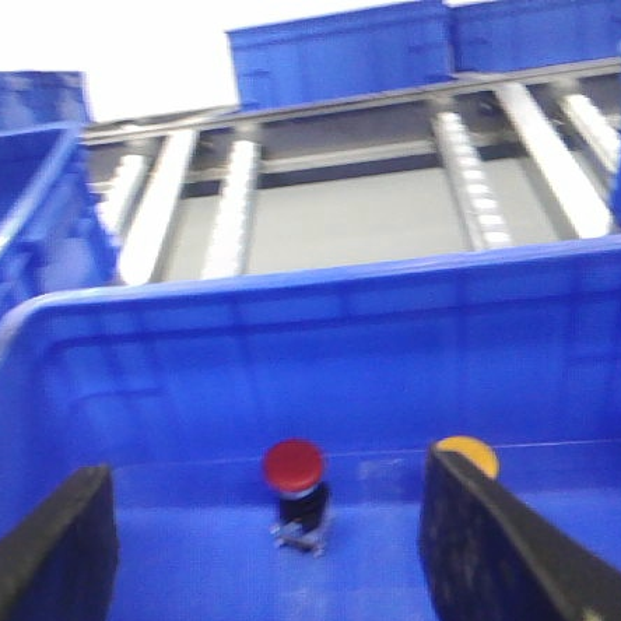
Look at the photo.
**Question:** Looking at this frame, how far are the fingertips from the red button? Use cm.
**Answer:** roughly 30.8 centimeters

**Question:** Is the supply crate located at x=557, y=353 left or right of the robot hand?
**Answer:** right

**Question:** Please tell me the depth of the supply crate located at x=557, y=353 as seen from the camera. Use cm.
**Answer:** roughly 43.9 centimeters

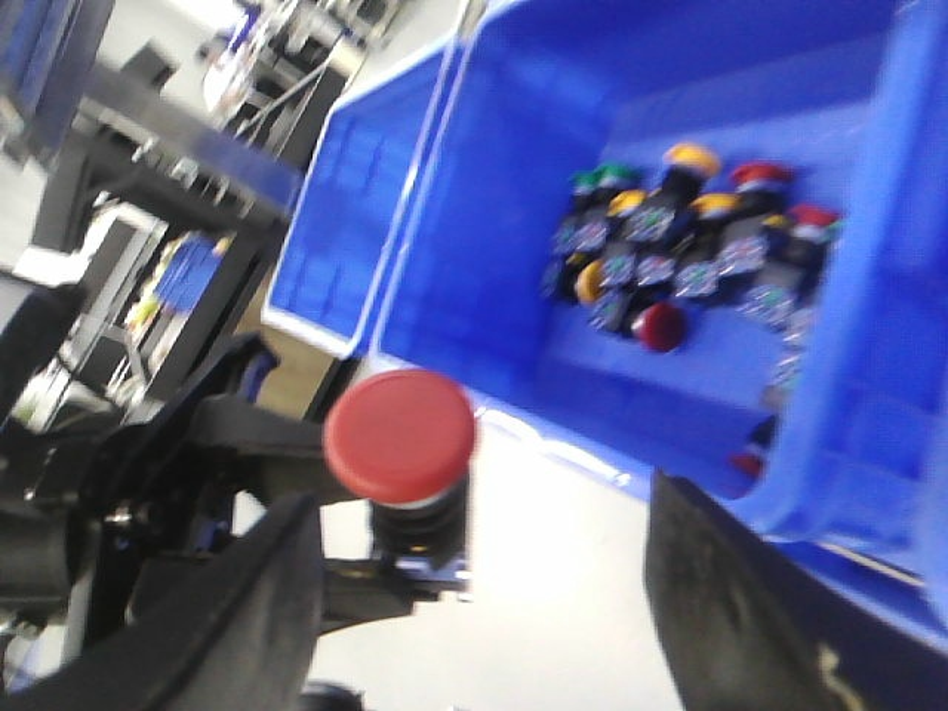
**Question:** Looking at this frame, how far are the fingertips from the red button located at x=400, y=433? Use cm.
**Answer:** roughly 6.6 centimeters

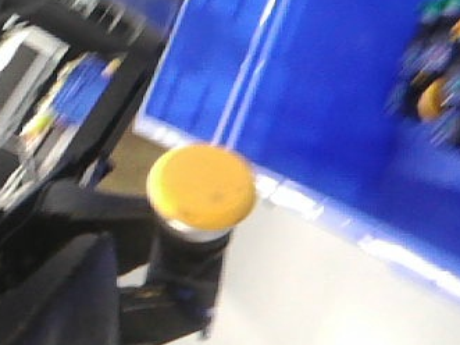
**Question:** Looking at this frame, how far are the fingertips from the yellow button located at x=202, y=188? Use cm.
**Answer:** roughly 13.0 centimeters

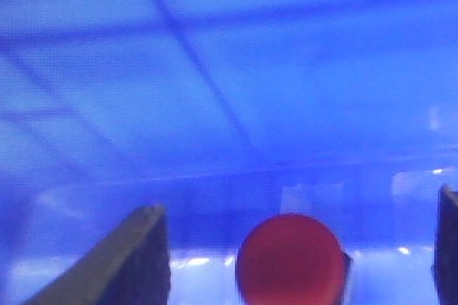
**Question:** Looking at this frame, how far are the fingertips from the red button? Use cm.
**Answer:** roughly 9.1 centimeters

